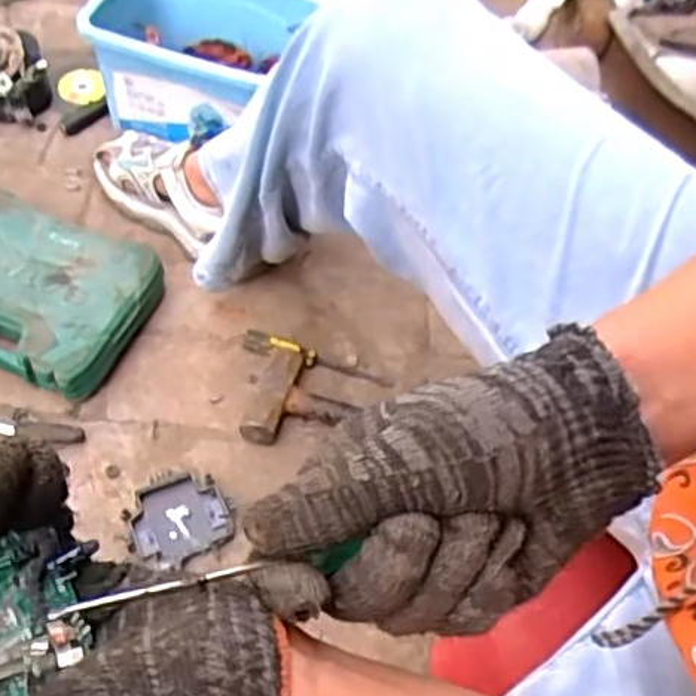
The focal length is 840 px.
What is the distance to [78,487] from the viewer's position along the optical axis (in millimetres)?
791

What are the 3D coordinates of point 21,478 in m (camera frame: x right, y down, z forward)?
(-0.091, 0.036, 0.225)

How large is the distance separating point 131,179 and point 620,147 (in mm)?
633

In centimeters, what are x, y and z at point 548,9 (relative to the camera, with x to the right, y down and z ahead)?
(28.9, -49.1, 129.7)

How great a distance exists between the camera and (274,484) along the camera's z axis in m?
0.829

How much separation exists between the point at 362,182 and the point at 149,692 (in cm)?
45.3

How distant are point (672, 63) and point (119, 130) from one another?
721 mm

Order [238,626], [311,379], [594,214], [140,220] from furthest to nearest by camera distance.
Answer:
[140,220] > [311,379] > [594,214] > [238,626]

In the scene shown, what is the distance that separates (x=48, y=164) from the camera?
42.07 inches

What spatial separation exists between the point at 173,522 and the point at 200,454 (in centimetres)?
8.4

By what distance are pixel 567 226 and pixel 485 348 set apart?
10.0 centimetres

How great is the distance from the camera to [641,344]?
29.6 centimetres

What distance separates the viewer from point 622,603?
44.8 centimetres

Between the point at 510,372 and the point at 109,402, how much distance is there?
650mm

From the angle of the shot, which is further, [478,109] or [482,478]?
[478,109]

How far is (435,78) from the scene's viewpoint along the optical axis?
21.70 inches

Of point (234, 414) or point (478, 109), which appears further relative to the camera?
point (234, 414)

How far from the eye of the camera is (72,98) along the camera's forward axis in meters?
1.171

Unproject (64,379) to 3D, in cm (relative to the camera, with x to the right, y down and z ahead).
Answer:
(-28.5, 3.2, 82.3)

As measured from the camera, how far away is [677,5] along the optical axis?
1.338 meters

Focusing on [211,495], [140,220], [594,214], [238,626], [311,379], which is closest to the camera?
[238,626]

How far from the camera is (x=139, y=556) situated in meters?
0.756

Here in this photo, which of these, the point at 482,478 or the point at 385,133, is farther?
the point at 385,133
